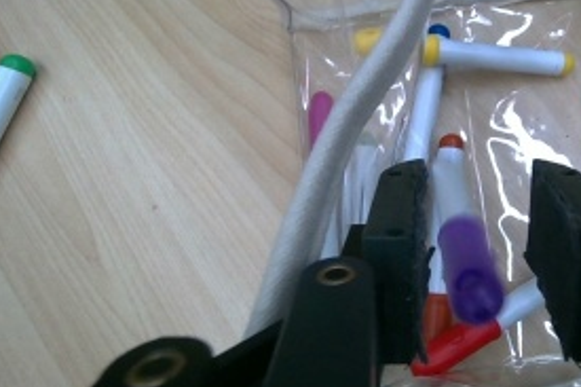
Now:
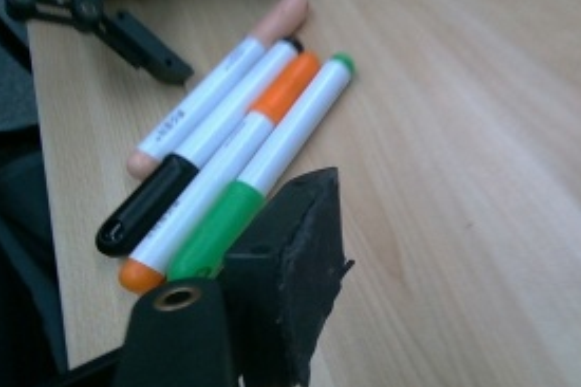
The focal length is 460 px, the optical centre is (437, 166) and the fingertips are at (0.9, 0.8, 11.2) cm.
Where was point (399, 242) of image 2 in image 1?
[94, 230]
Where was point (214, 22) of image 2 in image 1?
out of view
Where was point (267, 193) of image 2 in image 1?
out of view
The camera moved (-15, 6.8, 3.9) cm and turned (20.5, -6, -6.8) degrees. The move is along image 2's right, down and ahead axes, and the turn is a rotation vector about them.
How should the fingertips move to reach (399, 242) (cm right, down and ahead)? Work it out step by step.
Same point in image 1: (94, 230)
Lens distortion: small
Corrected for the turn = (94, 230) rotated by (-20.5, 6, 6.8) degrees = (119, 360)
Parallax in x = 119 − 399 = -280 px
Pixels from centre = 119 − 437 = -318 px
Depth = (focal length × move right − pixels from centre × move ahead) ÷ parallax = (460 × (-15) − (-318) × 3.9) ÷ (-280) = (-6900 − (-1240.2)) ÷ (-280) = -5659.8 ÷ (-280) = 20.2 cm
Right of the camera = (x − centre x) × depth ÷ focal length = (399 − 437) × 20.2 ÷ 460 = -1.7 cm
Down from the camera = (y − centre y) × depth ÷ focal length = (242 − 166) × 20.2 ÷ 460 = 3.3 cm
From the fingertips = (right, down, depth) − fingertips = (-1.7, 3.3, 20.2) − (0.9, 0.8, 11.2) = (-2.6, 2.5, 9.0) cm
Between the fingers? no
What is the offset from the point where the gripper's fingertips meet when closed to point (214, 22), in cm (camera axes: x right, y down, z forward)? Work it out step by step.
Same point in image 1: out of view, so can't triangulate
Estimated depth ≈ 26.9 cm
Right of the camera ≈ -13.2 cm
Down from the camera ≈ -8.5 cm
From the fingertips = (right, down, depth) − fingertips = (-13.2, -8.5, 26.9) − (0.9, 0.8, 11.2) = (-14.1, -9.3, 15.7) cm
Between the fingers? no
